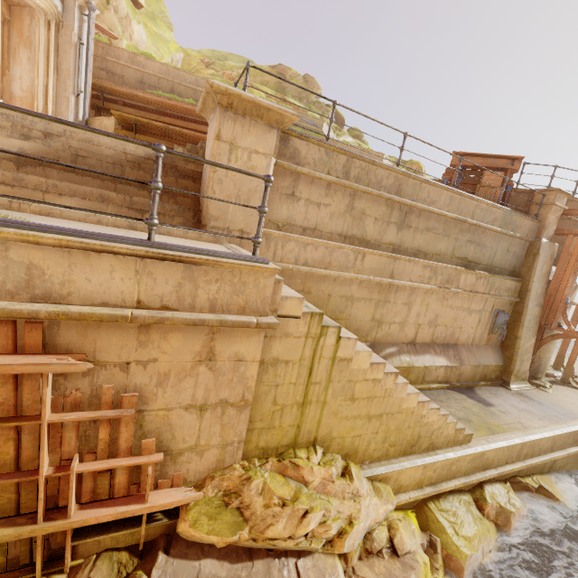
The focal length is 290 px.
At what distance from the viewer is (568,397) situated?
34.4ft

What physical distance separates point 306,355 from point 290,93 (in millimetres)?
26481

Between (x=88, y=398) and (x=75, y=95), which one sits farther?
(x=75, y=95)

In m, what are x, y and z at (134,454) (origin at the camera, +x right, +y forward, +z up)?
(-1.85, 3.46, -1.98)

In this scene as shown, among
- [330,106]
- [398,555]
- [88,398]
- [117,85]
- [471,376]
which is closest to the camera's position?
[88,398]

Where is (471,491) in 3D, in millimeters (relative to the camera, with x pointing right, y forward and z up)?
(4197, 6633, -4653)

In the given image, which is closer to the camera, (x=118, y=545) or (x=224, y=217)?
(x=118, y=545)

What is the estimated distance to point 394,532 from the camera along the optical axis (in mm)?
5086

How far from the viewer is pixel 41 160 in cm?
253

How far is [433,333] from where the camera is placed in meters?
9.12

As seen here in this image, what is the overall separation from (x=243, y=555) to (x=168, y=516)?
1140 millimetres

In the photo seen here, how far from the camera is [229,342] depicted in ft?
11.8

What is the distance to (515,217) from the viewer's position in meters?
9.57

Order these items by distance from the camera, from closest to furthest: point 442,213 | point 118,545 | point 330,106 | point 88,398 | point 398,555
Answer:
1. point 88,398
2. point 118,545
3. point 398,555
4. point 442,213
5. point 330,106

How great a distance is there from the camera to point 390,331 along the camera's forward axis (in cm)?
838

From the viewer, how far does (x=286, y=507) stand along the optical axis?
3951mm

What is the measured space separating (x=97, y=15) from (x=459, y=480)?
22.3 metres

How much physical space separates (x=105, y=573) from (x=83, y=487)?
103cm

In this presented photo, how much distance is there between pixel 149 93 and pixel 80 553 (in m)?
14.7

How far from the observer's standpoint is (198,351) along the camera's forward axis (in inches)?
136

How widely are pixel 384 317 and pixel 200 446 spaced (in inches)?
234

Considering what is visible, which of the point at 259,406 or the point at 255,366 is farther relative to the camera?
the point at 259,406

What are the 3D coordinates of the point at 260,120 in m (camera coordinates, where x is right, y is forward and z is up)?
(-0.51, 5.18, 3.02)
